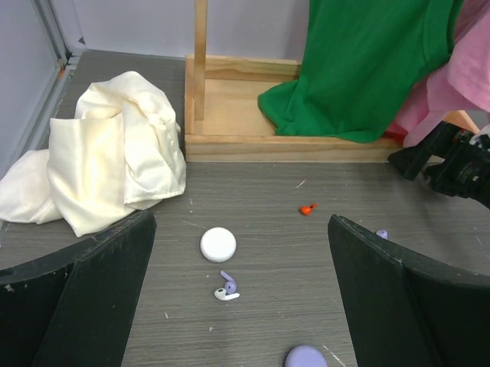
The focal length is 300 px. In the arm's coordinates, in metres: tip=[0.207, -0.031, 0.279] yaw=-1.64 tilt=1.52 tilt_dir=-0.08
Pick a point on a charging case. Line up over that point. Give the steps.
Charging case: at (306, 356)
Spot straight below the gripper: (212, 328)
Offset right in the picture: about 0.109 m
Offset up in the picture: about -0.032 m
Picture right, in the arm's axes = (cos(yaw), sin(yaw)) = (cos(-1.64), sin(-1.64)) = (-0.069, -0.998)
Picture up, in the arm's axes = (-sin(yaw), cos(yaw)) = (0.998, -0.069)
Move = offset right * picture right + offset up * picture up = 0.109 * (-0.069, -0.998) + (-0.032) * (0.998, -0.069) = (-0.039, -0.107) m
New position = tip + move = (0.207, -0.031) + (-0.039, -0.107) = (0.168, -0.138) m
Length of the move = sqrt((-0.039)^2 + (-0.107)^2) = 0.114 m
Lined up already (within 0.02 m)? 0.114 >= 0.02, so no
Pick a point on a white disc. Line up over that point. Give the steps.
White disc: at (218, 245)
Spot straight below the gripper: (212, 328)
Offset right in the picture: about 0.001 m
Offset up in the picture: about 0.100 m
Picture right, in the arm's axes = (cos(yaw), sin(yaw)) = (cos(-1.64), sin(-1.64)) = (-0.069, -0.998)
Picture up, in the arm's axes = (-sin(yaw), cos(yaw)) = (0.998, -0.069)
Move = offset right * picture right + offset up * picture up = 0.001 * (-0.069, -0.998) + 0.100 * (0.998, -0.069) = (0.100, -0.008) m
New position = tip + move = (0.207, -0.031) + (0.100, -0.008) = (0.307, -0.039) m
Length of the move = sqrt(0.100^2 + (-0.008)^2) = 0.100 m
Lined up already (within 0.02 m)? 0.100 >= 0.02, so no
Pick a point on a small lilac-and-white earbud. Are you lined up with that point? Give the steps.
Small lilac-and-white earbud: at (226, 290)
Spot straight below the gripper: (212, 328)
Offset right in the picture: about 0.015 m
Offset up in the picture: about 0.043 m
Picture right, in the arm's axes = (cos(yaw), sin(yaw)) = (cos(-1.64), sin(-1.64)) = (-0.069, -0.998)
Picture up, in the arm's axes = (-sin(yaw), cos(yaw)) = (0.998, -0.069)
Move = offset right * picture right + offset up * picture up = 0.015 * (-0.069, -0.998) + 0.043 * (0.998, -0.069) = (0.042, -0.018) m
New position = tip + move = (0.207, -0.031) + (0.042, -0.018) = (0.249, -0.049) m
Length of the move = sqrt(0.042^2 + (-0.018)^2) = 0.046 m
Lined up (within 0.02 m)? 0.046 >= 0.02, so no
